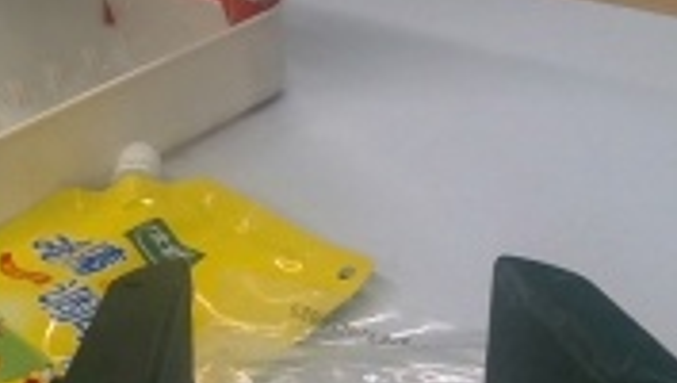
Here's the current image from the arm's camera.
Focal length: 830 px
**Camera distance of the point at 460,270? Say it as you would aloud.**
Three hundred ten millimetres

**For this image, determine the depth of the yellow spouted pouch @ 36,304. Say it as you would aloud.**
Two hundred ninety millimetres

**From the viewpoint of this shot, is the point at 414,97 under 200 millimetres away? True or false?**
False

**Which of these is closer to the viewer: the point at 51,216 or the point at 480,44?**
The point at 51,216

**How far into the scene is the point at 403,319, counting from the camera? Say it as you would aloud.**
Two hundred eighty-nine millimetres

